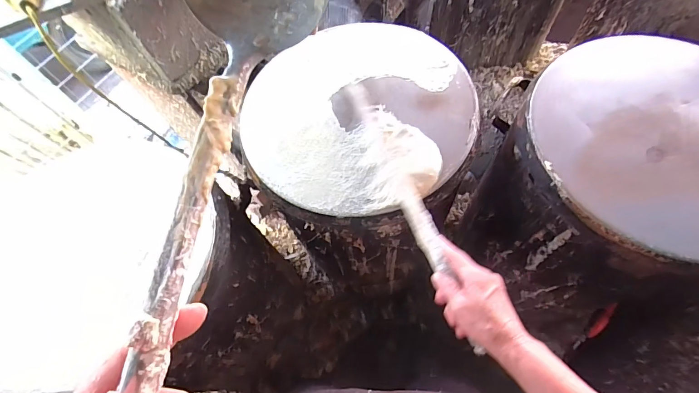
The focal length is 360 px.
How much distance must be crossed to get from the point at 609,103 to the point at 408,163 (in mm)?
312

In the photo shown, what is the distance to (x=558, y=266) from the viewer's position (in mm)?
605

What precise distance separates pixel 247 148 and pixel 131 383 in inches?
17.35

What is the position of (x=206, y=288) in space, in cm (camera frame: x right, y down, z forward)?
(-19.4, 12.5, 49.3)

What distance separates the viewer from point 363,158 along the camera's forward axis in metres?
0.540

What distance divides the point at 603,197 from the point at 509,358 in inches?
11.42

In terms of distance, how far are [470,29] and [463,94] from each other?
0.642 meters

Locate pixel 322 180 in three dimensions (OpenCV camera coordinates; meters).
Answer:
(-0.040, -0.023, 0.533)

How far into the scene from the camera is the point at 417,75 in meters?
0.597

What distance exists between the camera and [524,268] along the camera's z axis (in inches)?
27.18

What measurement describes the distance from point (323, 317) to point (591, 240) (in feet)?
2.494

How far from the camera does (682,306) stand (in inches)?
29.25

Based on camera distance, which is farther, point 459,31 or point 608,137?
point 459,31

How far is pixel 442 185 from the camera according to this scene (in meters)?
0.528

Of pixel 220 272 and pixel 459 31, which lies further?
pixel 459 31

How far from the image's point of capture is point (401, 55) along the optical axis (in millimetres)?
617

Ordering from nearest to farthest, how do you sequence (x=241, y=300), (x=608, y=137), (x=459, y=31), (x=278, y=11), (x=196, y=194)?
(x=196, y=194) < (x=278, y=11) < (x=608, y=137) < (x=241, y=300) < (x=459, y=31)

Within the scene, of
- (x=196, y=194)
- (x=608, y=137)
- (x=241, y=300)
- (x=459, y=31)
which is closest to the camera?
(x=196, y=194)

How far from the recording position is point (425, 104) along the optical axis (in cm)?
57.4

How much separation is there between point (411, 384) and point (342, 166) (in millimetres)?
874

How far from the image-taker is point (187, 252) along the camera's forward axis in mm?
190

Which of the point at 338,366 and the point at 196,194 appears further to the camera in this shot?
the point at 338,366

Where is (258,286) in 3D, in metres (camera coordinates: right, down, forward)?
(-0.168, 0.165, 0.666)
